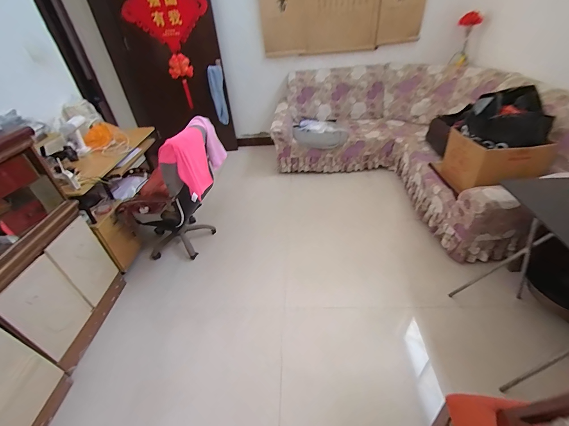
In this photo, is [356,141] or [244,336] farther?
[356,141]

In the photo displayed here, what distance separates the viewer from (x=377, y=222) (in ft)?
8.22

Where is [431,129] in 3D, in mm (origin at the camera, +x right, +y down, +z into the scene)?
(1261, -717, 2336)

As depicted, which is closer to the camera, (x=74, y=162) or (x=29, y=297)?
(x=29, y=297)

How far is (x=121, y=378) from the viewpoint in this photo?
1447 mm

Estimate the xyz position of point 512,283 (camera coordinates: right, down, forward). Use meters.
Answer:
(1.276, 0.395, 1.521)

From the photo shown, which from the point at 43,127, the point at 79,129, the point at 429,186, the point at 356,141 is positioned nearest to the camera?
the point at 43,127

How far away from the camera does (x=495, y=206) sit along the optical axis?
1.47m

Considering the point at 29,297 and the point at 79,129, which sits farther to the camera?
the point at 79,129

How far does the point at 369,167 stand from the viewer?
267.6 centimetres

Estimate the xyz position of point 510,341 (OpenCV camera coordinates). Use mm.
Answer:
(1304, 744, 1570)

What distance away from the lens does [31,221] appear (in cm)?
117.1

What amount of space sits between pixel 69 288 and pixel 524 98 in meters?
2.66

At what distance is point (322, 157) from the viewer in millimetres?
2629

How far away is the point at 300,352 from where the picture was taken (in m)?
1.42

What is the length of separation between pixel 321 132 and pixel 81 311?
2.29m

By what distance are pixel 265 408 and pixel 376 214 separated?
1813 millimetres

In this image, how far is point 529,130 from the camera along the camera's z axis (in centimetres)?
143.9

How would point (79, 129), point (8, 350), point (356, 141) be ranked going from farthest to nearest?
point (356, 141) → point (79, 129) → point (8, 350)

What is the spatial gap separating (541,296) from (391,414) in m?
1.04

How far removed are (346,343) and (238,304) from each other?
0.66 metres

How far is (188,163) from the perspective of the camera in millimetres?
1458

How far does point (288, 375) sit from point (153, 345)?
0.80 m
